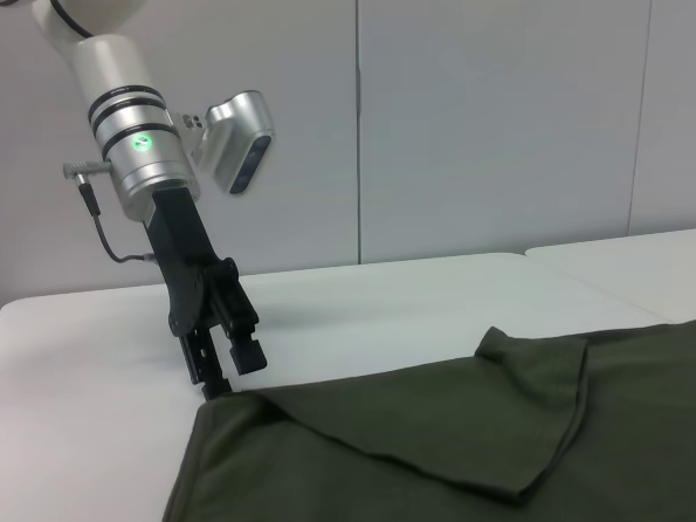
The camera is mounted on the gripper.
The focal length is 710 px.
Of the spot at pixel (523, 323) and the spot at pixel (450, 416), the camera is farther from the spot at pixel (523, 323).
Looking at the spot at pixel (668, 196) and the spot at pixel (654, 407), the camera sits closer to the spot at pixel (654, 407).
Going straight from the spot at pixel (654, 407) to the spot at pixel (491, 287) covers 29.6 centimeters.
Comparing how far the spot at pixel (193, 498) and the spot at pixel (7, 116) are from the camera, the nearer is the spot at pixel (193, 498).
